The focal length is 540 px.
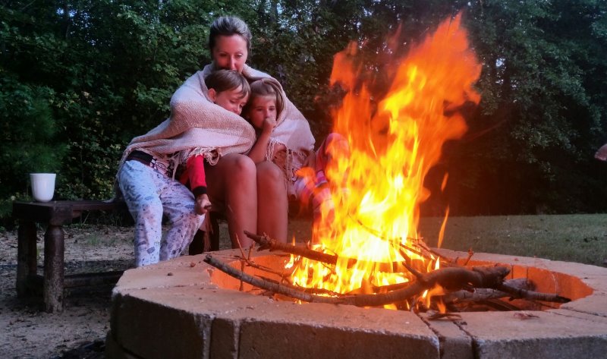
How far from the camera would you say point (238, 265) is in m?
2.56

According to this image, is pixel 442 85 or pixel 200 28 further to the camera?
pixel 200 28

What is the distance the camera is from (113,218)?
8.81 m

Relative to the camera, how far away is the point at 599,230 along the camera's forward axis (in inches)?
315

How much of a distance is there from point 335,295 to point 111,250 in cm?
498

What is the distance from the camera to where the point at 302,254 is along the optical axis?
221 centimetres

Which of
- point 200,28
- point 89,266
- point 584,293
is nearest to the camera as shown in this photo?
point 584,293

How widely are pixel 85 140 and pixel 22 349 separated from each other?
659cm

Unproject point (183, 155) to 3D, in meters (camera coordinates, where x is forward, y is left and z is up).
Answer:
(3.36, 0.75, 0.15)

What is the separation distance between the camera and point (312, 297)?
5.85ft

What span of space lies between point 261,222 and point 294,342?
180 centimetres

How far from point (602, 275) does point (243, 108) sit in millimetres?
2413

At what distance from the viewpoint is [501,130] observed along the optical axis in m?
12.5

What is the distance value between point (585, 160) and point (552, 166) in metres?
1.06

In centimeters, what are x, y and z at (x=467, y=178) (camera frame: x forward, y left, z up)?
(1306, -394, 2)

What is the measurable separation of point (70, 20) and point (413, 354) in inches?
368

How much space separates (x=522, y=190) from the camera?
13992mm

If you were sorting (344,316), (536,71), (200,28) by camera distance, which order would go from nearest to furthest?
(344,316), (200,28), (536,71)

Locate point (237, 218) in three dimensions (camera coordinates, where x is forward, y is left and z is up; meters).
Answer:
(3.15, 0.39, -0.23)

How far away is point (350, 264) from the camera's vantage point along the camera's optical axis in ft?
7.21

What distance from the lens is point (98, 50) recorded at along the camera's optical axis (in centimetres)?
891

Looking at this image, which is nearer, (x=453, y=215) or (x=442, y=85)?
(x=442, y=85)

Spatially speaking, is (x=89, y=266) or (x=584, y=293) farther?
(x=89, y=266)
